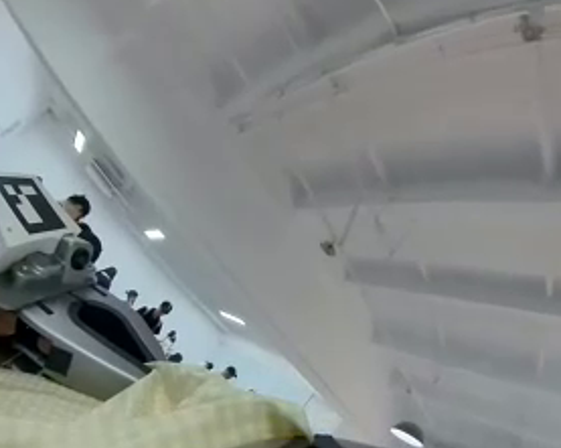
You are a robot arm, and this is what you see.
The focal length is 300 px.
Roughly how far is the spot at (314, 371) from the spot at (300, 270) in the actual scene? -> 1.76 m
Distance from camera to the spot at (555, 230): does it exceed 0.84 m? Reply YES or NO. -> YES
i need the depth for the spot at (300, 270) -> 4.28 m
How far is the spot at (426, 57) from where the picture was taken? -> 2.01 m
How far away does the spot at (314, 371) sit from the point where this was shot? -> 4.51 m
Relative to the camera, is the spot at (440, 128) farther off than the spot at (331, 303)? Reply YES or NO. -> NO
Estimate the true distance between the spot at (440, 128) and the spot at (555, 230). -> 1.38 m
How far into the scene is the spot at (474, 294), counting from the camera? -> 3.10 m
